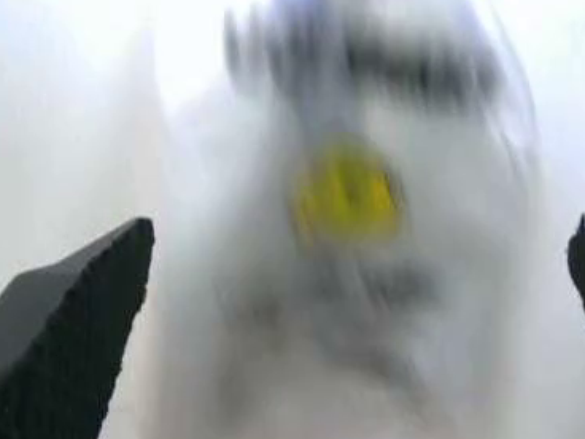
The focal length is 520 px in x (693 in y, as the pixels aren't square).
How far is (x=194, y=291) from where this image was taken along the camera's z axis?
0.355 meters

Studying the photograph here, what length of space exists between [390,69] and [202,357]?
0.722 feet

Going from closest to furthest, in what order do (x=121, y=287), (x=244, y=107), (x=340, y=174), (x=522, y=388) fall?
1. (x=121, y=287)
2. (x=244, y=107)
3. (x=340, y=174)
4. (x=522, y=388)

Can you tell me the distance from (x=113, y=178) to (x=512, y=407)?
0.503m

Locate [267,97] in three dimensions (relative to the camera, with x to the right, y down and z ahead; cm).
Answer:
(-1.6, -6.1, 35.2)

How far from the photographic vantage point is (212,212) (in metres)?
0.348

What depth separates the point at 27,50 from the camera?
361mm

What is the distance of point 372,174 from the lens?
43.3 centimetres

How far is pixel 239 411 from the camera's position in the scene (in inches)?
16.85

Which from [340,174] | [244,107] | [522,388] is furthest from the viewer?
[522,388]

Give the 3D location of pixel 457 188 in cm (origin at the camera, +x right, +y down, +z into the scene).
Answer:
(14.0, -1.9, 43.3)

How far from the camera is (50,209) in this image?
1.307 ft

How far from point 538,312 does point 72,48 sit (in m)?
0.513

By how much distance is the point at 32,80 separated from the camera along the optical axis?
368mm

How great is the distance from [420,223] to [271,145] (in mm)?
154

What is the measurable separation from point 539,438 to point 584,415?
0.071 m

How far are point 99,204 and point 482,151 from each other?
0.310 metres

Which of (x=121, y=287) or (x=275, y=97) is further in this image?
(x=275, y=97)

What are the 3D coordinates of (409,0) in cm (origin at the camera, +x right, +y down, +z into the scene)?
(9.1, -12.6, 39.9)

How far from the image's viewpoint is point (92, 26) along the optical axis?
0.368 meters

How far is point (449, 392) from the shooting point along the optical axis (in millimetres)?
480

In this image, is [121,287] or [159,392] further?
[159,392]

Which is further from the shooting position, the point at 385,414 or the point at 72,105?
the point at 385,414
